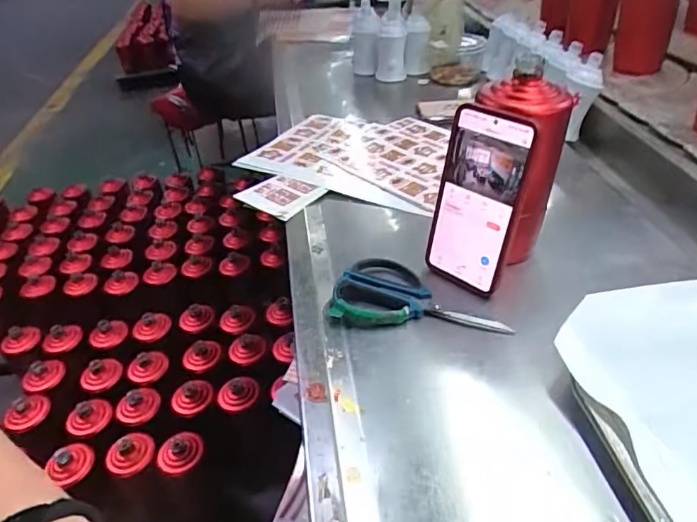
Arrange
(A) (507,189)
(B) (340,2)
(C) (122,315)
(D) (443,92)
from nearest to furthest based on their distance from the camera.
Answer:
(A) (507,189) < (D) (443,92) < (C) (122,315) < (B) (340,2)

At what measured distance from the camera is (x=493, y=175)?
18.58 inches

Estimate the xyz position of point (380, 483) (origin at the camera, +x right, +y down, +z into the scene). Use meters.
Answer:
(0.022, 0.153, 0.362)

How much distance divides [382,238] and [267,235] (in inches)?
28.81

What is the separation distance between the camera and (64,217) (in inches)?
58.14

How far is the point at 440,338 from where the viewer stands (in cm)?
46.9

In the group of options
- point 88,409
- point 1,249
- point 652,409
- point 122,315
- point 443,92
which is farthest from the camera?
point 1,249

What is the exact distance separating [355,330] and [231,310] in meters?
0.719

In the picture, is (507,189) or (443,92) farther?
(443,92)

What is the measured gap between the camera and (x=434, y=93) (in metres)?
1.064

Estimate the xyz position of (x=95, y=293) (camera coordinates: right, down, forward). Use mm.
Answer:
(-600, 76, 1247)

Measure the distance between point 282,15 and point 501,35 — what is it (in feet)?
2.087

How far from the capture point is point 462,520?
340mm

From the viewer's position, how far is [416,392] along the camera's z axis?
0.420 m

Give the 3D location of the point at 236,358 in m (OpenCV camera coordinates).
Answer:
(-0.221, 0.193, 1.042)

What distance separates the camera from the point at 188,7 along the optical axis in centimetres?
141.2

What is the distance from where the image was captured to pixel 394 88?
3.482 feet

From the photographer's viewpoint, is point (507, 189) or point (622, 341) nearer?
point (622, 341)

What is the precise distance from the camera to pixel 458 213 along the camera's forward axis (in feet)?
1.658

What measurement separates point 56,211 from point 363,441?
4.660ft

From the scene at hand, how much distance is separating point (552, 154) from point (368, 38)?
0.700m

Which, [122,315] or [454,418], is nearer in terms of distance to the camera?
[454,418]

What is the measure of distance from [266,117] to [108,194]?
0.516 meters
